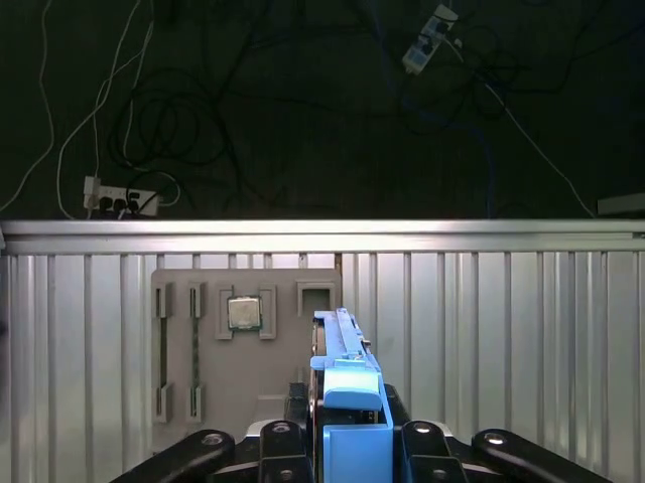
Distance of pixel 424,465 from the lens? Tell me briefly.
Answer: Roughly 9.4 centimeters.
Looking at this photo, what's the depth of the ribbed metal table seen at 504,333? Tell me briefly.
Answer: Maybe 46.2 centimeters.
Roughly how much farther back than the grey fixture plate seen at 227,333 is pixel 470,49? Tell me briefly.
Answer: by 87.3 centimeters
